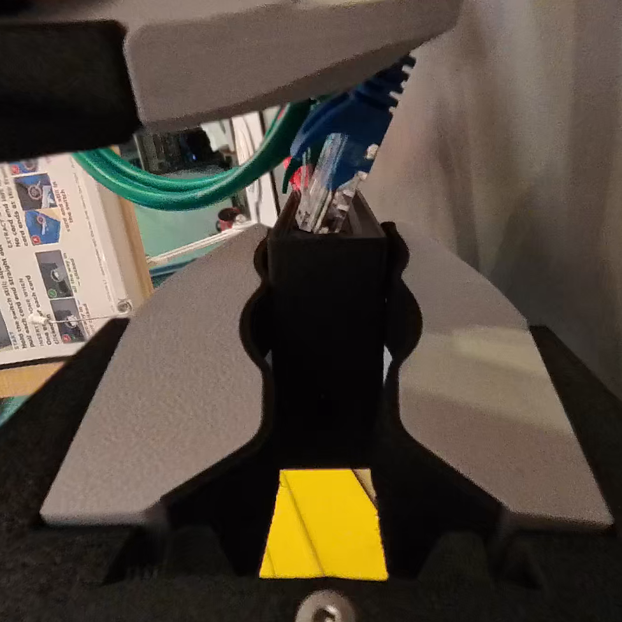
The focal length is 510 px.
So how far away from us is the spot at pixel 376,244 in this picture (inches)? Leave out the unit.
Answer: 3.9
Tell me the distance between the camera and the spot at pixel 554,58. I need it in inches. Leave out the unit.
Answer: 4.1
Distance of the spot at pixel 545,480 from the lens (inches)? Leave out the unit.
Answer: 2.7
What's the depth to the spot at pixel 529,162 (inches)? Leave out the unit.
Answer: 4.8
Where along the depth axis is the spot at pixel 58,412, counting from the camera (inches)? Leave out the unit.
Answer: 3.1
